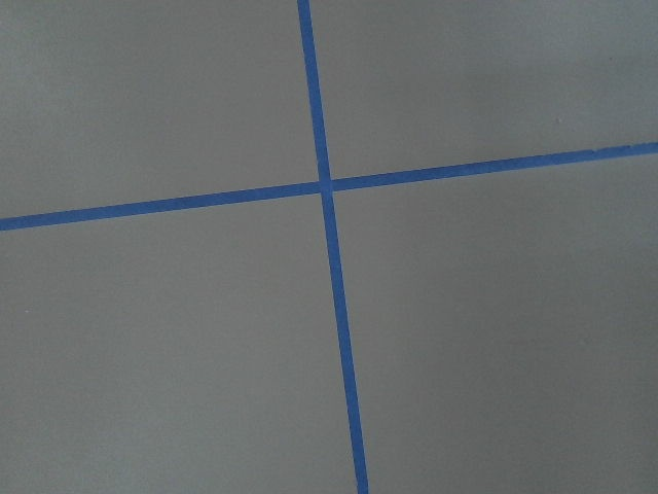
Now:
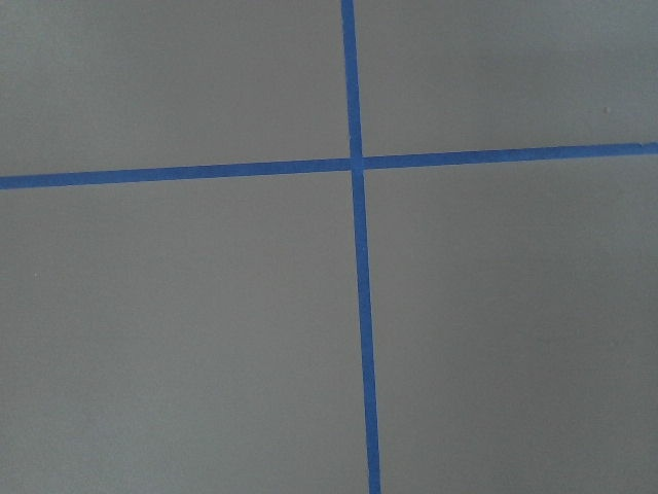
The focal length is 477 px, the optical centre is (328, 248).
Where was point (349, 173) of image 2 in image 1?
[318, 195]
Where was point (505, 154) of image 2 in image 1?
[465, 169]
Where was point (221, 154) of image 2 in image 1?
[197, 186]
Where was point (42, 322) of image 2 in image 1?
[36, 356]
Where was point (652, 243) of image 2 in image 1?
[612, 243]
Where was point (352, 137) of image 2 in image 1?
[319, 161]
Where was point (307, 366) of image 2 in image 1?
[291, 382]
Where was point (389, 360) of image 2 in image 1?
[369, 371]
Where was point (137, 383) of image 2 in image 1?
[129, 408]
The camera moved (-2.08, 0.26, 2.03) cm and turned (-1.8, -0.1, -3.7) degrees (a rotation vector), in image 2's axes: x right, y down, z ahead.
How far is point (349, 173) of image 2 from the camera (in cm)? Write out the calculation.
Same point in image 1: (318, 195)
Lens distortion: small
Without the rotation = (318, 195) rotated by (1.8, 0.1, 3.7) degrees = (323, 179)
Disparity in x = 323 - 349 = -26 px
Pixels from centre = 323 - 328 = -5 px
Depth = (focal length * move right - pixels from centre * move ahead) / disparity = (477 * (-2.08) - (-5) * 2.03) / (-26) = (-992.16 - (-10.15)) / (-26) = -982.01 / (-26) = 37.8 cm
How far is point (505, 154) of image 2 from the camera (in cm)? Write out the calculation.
Same point in image 1: (465, 169)
Lens distortion: small
Without the rotation = (465, 169) rotated by (1.8, 0.1, 3.7) degrees = (472, 163)
Disparity in x = 472 - 505 = -33 px
Pixels from centre = 472 - 328 = 144 px
Depth = (focal length * move right - pixels from centre * move ahead) / disparity = (477 * (-2.08) - 144 * 2.03) / (-33) = (-992.16 - 292.32) / (-33) = -1284.48 / (-33) = 38.9 cm
